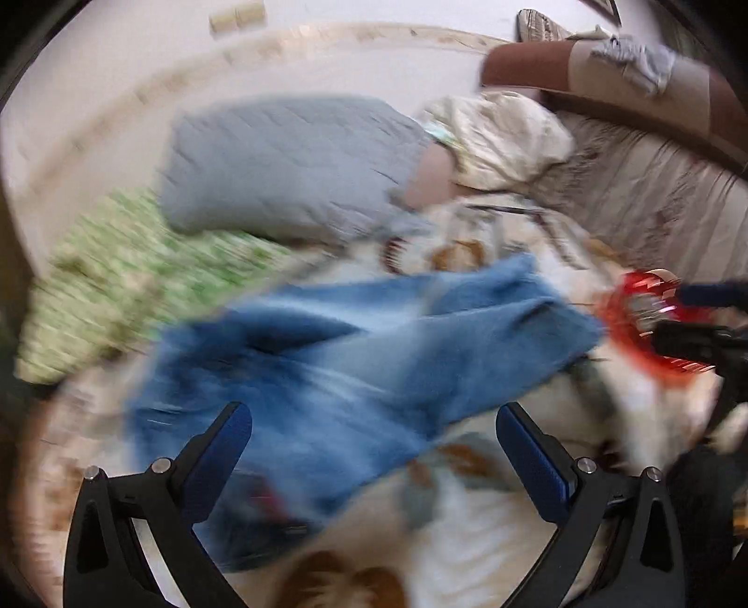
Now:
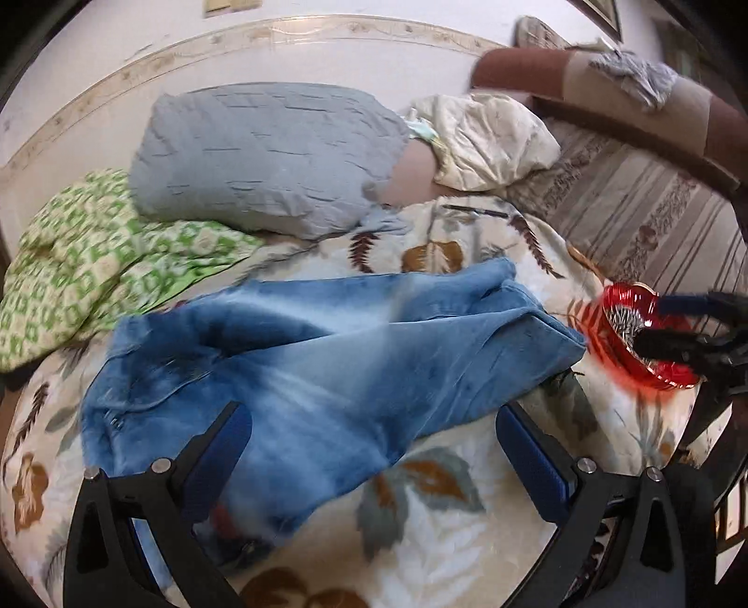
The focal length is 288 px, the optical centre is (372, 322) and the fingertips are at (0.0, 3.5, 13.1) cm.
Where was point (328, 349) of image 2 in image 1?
[365, 345]
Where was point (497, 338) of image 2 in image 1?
[519, 328]
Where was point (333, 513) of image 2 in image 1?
[375, 495]
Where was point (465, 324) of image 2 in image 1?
[488, 316]
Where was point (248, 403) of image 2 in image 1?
[292, 399]
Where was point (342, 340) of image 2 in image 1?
[377, 337]
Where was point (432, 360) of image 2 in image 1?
[461, 351]
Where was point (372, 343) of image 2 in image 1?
[405, 338]
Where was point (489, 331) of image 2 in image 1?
[510, 321]
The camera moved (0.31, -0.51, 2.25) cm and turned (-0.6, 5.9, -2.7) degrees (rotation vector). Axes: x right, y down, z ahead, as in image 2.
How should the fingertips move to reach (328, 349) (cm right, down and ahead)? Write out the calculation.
Match in image 1: (365, 345)
Lens distortion: small
Without the rotation = (365, 345) rotated by (0.6, -5.9, 2.7) degrees = (334, 341)
Disparity in y = 341 - 349 = -8 px, too small to triangulate
Depth ≈ 24.0 cm
Right of the camera = (x - centre x) · depth / focal length = (328 - 372) · 24.0 / 288 = -3.7 cm
Down from the camera = (y - centre y) · depth / focal length = (349 - 322) · 24.0 / 288 = 2.2 cm
Offset = (right, down, depth) - fingertips = (-3.7, 2.2, 24.0) - (0.0, 3.5, 13.1) = (-3.7, -1.3, 10.9) cm
Between the fingers? no
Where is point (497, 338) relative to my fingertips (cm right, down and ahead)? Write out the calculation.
Match in image 1: (519, 328)
Lens distortion: too large to triangulate
Depth ≈ 20.4 cm
Right of the camera ≈ 9.5 cm
Down from the camera ≈ 1.2 cm
Offset = (right, down, depth) - fingertips = (9.5, 1.2, 20.4) - (0.0, 3.5, 13.1) = (9.5, -2.3, 7.3) cm
Between the fingers? no
